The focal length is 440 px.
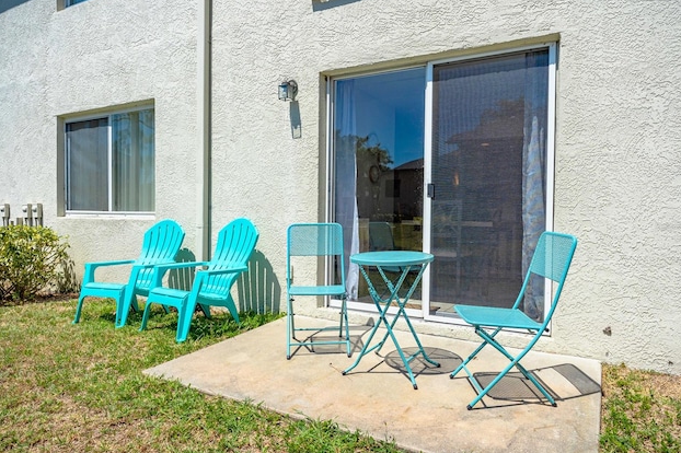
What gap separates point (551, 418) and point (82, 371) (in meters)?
3.29

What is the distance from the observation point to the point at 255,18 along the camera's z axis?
193 inches

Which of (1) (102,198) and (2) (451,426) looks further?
(1) (102,198)

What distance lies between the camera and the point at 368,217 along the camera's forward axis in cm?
452

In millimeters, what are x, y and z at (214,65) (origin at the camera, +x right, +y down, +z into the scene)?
(-1487, -1900, 5195)

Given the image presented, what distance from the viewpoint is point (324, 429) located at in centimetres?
238

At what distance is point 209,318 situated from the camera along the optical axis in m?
4.80

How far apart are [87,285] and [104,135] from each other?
270 centimetres

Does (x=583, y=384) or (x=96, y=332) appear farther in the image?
(x=96, y=332)

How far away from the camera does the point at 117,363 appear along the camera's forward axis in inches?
139

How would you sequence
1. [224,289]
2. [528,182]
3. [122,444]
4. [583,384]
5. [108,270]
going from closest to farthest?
1. [122,444]
2. [583,384]
3. [528,182]
4. [224,289]
5. [108,270]

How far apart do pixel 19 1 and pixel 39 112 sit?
1.95 meters

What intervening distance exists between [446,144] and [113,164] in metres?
4.92

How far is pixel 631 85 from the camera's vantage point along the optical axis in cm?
327

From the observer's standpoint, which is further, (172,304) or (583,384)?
(172,304)

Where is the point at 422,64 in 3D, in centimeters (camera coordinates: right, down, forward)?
(77, -153, 414)

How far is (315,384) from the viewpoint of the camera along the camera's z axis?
296cm

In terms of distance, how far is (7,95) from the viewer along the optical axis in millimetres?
7394

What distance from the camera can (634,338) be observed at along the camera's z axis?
3.30 metres

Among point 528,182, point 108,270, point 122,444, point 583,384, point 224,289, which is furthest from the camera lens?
point 108,270

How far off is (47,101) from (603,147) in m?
7.50

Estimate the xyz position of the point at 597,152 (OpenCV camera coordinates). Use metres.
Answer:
(1.98, -0.57, 3.38)

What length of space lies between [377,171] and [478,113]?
1106 millimetres
